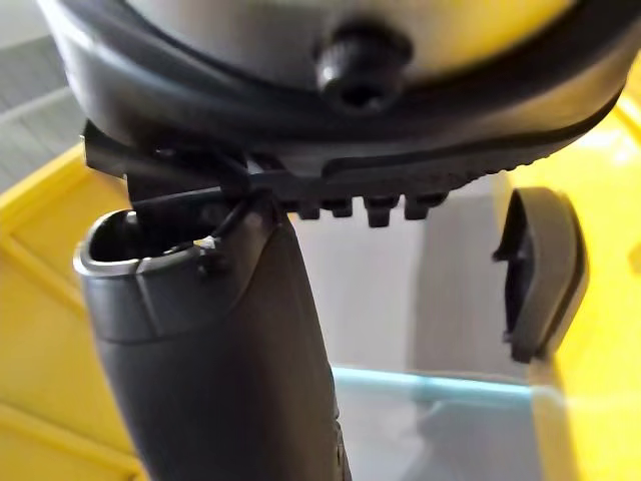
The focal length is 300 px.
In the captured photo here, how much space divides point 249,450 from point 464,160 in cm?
8.2

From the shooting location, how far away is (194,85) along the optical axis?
61mm

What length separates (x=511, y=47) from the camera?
5.9cm

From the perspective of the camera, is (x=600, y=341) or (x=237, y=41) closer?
(x=237, y=41)

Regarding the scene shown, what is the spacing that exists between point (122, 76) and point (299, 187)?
0.148ft

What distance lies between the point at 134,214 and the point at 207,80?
4.1 centimetres

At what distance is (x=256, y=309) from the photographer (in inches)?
2.28

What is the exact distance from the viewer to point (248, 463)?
0.071 meters

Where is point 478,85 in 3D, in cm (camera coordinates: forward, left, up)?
(6.7, -3.3, 3.5)

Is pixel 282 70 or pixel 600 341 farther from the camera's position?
pixel 600 341

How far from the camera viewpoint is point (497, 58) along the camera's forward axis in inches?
2.41

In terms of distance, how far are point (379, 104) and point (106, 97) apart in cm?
5.3

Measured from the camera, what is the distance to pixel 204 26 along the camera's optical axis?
7.0 centimetres

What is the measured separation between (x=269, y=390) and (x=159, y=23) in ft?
0.285

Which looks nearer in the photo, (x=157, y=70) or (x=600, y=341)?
(x=157, y=70)

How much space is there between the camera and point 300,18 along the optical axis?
0.213 feet

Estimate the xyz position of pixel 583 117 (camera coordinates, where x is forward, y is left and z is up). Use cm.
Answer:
(8.3, -7.1, 3.5)

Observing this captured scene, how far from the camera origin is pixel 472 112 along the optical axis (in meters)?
0.068

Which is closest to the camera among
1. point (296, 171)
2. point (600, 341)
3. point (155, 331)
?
point (155, 331)

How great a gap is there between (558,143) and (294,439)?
0.099 meters

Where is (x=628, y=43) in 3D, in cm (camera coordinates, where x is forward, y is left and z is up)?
(6.7, -7.0, 4.7)

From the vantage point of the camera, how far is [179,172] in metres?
0.071

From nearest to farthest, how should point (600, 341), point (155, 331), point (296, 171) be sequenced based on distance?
point (155, 331), point (296, 171), point (600, 341)
